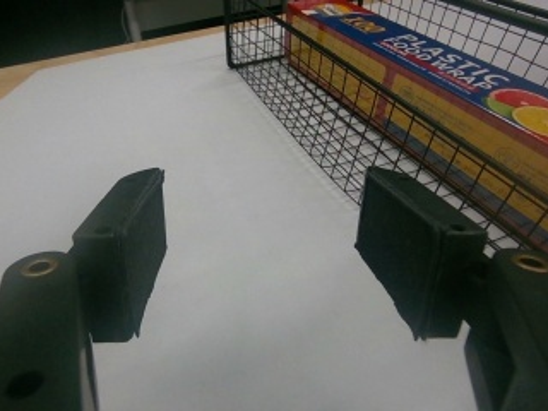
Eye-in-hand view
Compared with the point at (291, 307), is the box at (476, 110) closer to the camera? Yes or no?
No.
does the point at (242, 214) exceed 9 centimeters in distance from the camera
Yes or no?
Yes.
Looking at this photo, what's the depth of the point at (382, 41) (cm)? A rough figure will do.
The point at (382, 41) is at a depth of 28 centimeters.
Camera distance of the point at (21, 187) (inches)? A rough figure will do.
The point at (21, 187) appears at a camera distance of 9 inches.
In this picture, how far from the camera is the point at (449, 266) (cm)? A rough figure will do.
The camera is separated from the point at (449, 266) by 8 centimeters.
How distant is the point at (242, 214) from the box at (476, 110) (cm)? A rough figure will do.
The distance of the box at (476, 110) from the point at (242, 214) is about 14 centimeters.
